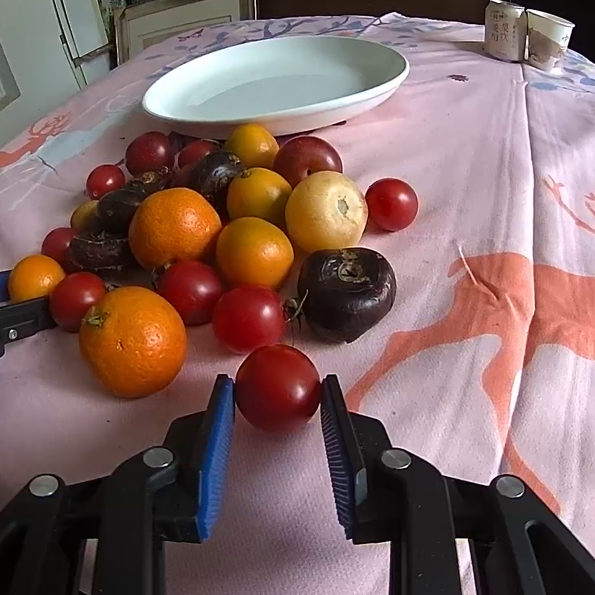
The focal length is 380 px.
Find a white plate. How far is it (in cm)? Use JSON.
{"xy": [291, 86], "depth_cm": 35.6}
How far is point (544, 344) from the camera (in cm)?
13.9
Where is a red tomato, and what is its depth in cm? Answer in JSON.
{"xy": [391, 201], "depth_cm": 18.7}
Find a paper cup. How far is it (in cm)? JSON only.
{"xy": [550, 32], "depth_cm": 33.1}
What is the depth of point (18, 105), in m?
1.059
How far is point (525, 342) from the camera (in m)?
0.141
